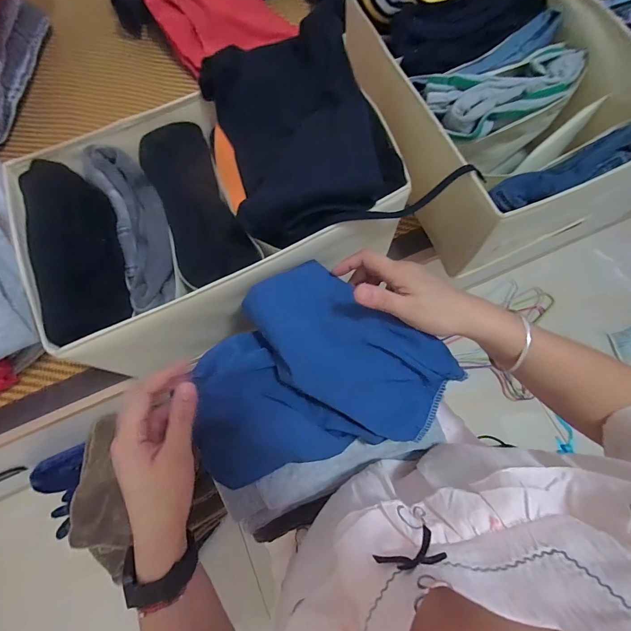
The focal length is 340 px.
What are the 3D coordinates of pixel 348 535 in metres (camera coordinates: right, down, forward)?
(0.024, 0.158, 0.245)

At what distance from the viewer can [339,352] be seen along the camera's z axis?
336mm

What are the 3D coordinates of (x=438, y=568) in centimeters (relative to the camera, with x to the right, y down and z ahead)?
(7.5, 15.4, 20.8)

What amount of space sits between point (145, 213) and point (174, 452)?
0.28m

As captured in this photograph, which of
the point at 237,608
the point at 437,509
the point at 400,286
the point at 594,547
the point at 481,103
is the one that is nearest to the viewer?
the point at 594,547

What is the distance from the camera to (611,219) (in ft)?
2.86

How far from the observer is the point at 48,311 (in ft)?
1.06

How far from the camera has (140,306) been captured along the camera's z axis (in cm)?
34.8

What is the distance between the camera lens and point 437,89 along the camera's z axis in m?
0.44

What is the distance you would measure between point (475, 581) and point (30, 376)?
23.55 inches

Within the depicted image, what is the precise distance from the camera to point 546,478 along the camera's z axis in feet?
0.84

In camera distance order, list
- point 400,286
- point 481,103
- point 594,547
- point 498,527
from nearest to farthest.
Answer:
point 594,547
point 498,527
point 400,286
point 481,103

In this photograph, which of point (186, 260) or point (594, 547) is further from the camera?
point (186, 260)

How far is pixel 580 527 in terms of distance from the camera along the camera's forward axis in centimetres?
22.2

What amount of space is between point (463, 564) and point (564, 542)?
0.07 m

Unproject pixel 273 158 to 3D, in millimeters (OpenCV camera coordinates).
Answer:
(-49, -183, 394)

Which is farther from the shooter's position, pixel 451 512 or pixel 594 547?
pixel 451 512

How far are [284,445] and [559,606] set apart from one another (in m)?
0.23

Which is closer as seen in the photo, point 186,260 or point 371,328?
point 371,328

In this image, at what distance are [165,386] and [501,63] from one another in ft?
1.98

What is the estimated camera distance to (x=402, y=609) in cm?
18.8

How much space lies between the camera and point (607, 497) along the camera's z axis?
232mm

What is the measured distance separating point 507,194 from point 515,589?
1.140ft
